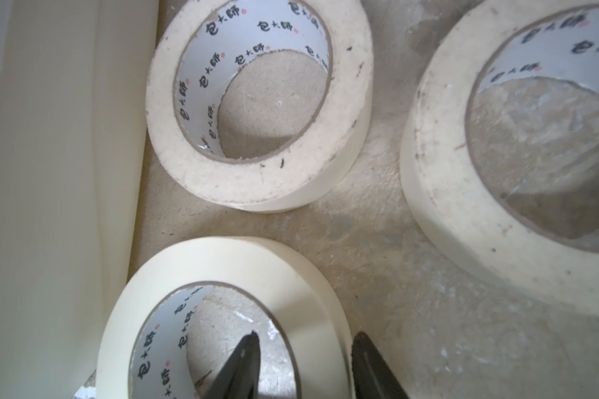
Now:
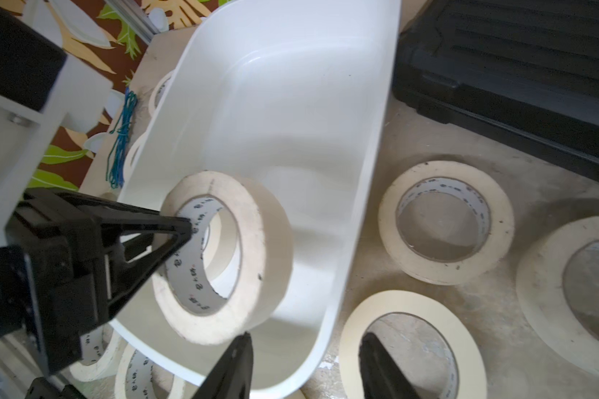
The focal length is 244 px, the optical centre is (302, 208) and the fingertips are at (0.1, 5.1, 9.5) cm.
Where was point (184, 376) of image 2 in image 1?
out of view
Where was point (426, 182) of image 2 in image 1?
[225, 19]
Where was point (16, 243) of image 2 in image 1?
out of view
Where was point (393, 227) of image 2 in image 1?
[168, 120]
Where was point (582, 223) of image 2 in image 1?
[490, 4]
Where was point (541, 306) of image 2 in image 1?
[433, 196]
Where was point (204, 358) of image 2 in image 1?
out of view
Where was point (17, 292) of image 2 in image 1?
out of view
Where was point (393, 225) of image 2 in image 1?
[170, 116]
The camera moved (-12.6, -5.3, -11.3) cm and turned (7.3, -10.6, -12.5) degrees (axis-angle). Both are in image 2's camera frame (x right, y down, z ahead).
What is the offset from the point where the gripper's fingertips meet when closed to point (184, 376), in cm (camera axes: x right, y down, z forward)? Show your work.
In image 1: out of view, so can't triangulate
Depth: about 22.3 cm
Right of the camera: about -10.8 cm
Down from the camera: about 14.3 cm
Offset = (right, down, depth) - fingertips = (-10.8, 14.3, 22.3) - (0.1, 5.1, 9.5) = (-10.9, 9.2, 12.8) cm
Would closing now pinch that exact spot? no
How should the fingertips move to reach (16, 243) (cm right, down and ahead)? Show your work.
In image 1: out of view, so can't triangulate
Depth: about 10.3 cm
Right of the camera = (x - centre x) * depth / focal length = (16 - 302) * 10.3 / 244 = -12.1 cm
Down from the camera = (y - centre y) * depth / focal length = (243 - 208) * 10.3 / 244 = 1.5 cm
Offset = (right, down, depth) - fingertips = (-12.1, 1.5, 10.3) - (0.1, 5.1, 9.5) = (-12.2, -3.6, 0.8) cm
Would closing now pinch that exact spot? no
